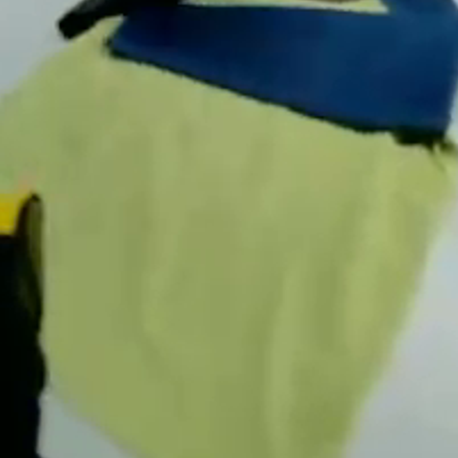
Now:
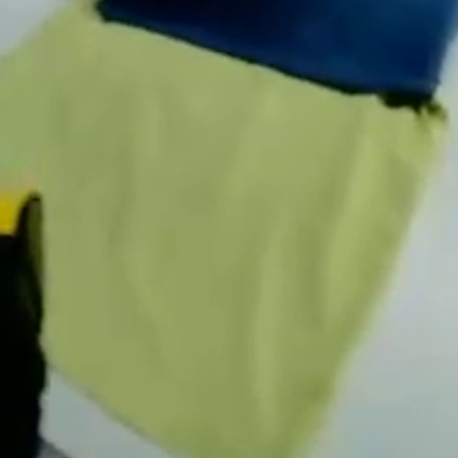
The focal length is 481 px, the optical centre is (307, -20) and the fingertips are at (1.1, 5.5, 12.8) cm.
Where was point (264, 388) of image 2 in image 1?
[280, 425]
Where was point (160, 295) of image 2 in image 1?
[173, 331]
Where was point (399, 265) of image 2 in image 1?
[416, 305]
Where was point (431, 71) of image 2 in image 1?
[444, 108]
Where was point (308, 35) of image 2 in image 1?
[320, 72]
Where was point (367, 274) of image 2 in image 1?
[383, 315]
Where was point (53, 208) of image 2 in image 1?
[54, 213]
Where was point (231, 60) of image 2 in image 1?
[242, 98]
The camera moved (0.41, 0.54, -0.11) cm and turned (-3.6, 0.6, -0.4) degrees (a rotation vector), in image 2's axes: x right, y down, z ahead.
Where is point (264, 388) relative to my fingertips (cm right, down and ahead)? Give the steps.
In image 1: (280, 425)
Lens distortion: too large to triangulate
Estimated depth: about 15.6 cm
Right of the camera: about -1.9 cm
Down from the camera: about 18.2 cm
From the fingertips = (right, down, depth) - fingertips = (-1.9, 18.2, 15.6) - (1.1, 5.5, 12.8) = (-3.0, 12.7, 2.8) cm
Between the fingers? no
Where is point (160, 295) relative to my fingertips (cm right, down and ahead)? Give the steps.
In image 1: (173, 331)
Lens distortion: too large to triangulate
Estimated depth: about 19.7 cm
Right of the camera: about -7.5 cm
Down from the camera: about 15.9 cm
From the fingertips = (right, down, depth) - fingertips = (-7.5, 15.9, 19.7) - (1.1, 5.5, 12.8) = (-8.6, 10.4, 6.9) cm
Between the fingers? no
